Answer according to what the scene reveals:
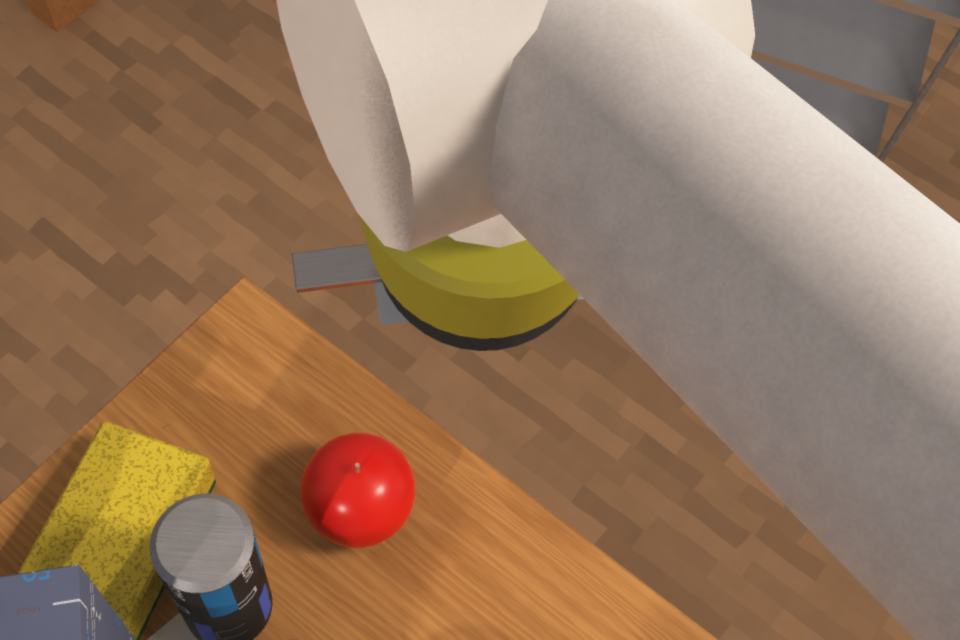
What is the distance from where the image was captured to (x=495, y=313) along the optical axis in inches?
11.89

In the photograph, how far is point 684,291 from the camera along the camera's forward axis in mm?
168

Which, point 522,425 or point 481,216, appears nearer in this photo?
point 481,216

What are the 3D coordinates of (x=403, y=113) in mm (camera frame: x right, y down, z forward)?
(-12, -32, 182)

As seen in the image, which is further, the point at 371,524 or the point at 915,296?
the point at 371,524

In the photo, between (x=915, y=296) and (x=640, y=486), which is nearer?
(x=915, y=296)

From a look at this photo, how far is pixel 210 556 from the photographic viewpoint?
603 mm

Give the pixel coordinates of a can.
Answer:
[212,567]

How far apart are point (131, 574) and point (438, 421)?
976 millimetres

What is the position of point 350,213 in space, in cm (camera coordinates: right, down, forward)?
(-19.9, -16.3, 180.9)

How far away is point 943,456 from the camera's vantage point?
0.145 m

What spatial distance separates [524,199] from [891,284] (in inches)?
2.38

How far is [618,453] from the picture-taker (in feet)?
5.431

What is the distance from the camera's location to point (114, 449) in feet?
2.387

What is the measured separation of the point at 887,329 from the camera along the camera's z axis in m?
0.152

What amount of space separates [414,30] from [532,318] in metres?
0.149

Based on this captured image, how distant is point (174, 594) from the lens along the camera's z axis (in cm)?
61.5

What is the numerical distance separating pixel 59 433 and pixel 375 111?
153.1 cm
